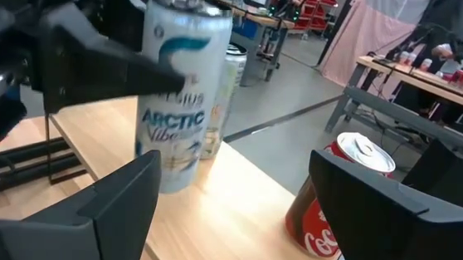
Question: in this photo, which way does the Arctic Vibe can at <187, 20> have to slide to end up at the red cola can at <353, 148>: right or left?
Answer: right

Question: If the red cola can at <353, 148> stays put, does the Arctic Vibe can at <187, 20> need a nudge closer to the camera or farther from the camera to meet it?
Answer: farther

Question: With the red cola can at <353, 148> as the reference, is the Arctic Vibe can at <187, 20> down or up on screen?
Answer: up

